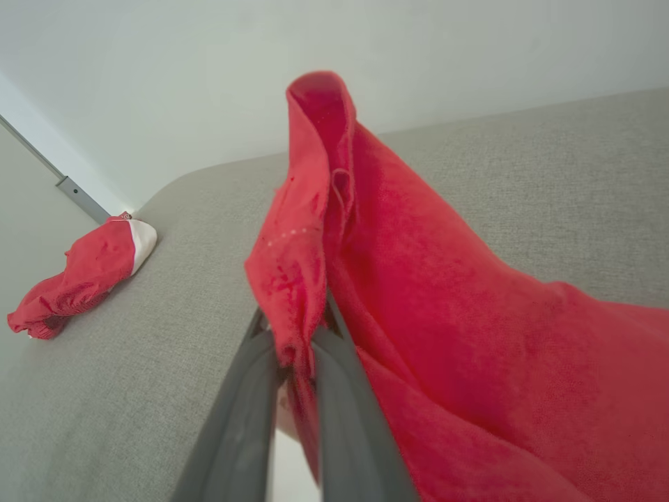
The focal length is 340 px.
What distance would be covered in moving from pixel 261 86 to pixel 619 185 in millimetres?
523

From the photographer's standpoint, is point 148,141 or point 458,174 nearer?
point 458,174

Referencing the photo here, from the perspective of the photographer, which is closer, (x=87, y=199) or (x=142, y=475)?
(x=142, y=475)

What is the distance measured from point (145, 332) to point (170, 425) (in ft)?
0.365

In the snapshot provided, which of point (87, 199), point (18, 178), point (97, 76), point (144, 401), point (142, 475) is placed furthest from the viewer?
point (87, 199)

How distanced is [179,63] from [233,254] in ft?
1.559

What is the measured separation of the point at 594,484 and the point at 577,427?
0.066ft

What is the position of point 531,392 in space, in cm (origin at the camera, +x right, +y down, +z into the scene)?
(8.4, 6.0, 14.3)

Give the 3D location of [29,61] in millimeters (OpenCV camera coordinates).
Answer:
(-711, -446, 744)

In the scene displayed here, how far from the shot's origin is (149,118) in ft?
2.385

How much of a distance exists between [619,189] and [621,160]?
0.105 feet

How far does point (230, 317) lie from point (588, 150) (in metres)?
0.288

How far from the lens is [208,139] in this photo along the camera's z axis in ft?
2.321

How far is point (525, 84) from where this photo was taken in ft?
1.447

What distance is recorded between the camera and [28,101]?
33.58 inches

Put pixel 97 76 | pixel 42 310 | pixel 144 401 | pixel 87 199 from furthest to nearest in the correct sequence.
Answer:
pixel 87 199, pixel 97 76, pixel 42 310, pixel 144 401

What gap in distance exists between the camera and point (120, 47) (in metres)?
0.626

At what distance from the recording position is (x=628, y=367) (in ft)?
0.453

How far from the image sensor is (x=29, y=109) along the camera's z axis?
0.869 metres

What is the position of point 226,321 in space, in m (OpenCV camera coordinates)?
(-0.086, 0.056, 0.262)

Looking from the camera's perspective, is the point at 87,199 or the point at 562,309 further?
the point at 87,199

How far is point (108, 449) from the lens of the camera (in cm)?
23.5

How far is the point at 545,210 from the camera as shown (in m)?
0.220
